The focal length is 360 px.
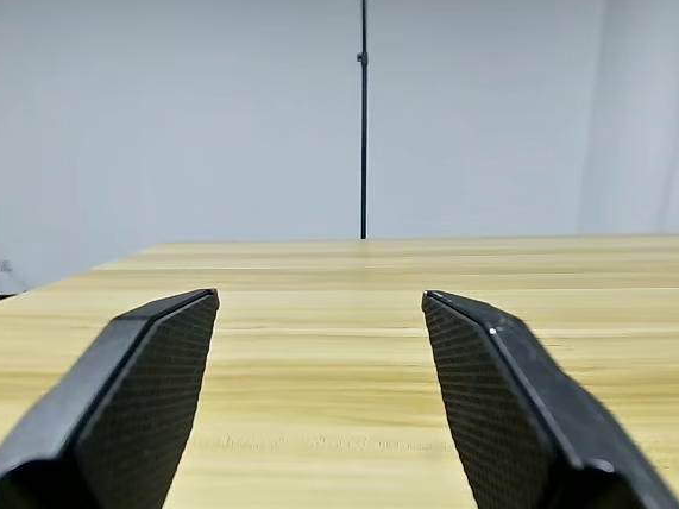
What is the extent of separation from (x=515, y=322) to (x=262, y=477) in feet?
0.52

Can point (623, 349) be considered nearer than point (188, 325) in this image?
No

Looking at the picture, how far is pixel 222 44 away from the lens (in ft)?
5.18

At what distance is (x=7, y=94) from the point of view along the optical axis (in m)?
1.54

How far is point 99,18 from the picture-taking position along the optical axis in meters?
1.52

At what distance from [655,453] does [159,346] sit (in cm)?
25.1

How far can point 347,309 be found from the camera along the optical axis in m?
0.42

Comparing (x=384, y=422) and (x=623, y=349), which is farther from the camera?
(x=623, y=349)

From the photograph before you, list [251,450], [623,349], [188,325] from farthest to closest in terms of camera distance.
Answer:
[623,349] > [251,450] > [188,325]

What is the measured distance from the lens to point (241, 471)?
0.18 metres

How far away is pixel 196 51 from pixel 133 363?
1.84 m

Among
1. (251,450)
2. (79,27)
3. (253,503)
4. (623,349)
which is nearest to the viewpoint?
(253,503)

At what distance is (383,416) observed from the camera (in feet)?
0.73

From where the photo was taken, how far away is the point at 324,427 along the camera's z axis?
0.699ft

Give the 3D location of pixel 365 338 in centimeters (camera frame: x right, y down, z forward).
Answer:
(2.5, 8.1, 33.9)

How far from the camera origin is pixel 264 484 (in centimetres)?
16.9

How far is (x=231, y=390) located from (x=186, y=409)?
7.50 inches

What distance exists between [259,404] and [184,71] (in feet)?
5.64

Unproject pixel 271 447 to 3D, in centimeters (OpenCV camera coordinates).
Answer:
(-3.8, 10.9, 19.4)

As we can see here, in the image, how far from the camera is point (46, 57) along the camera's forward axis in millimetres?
1533

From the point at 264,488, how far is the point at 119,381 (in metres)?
0.15

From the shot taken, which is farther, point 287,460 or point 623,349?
point 623,349

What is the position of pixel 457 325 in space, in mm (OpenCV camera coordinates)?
(26, 16, 79)
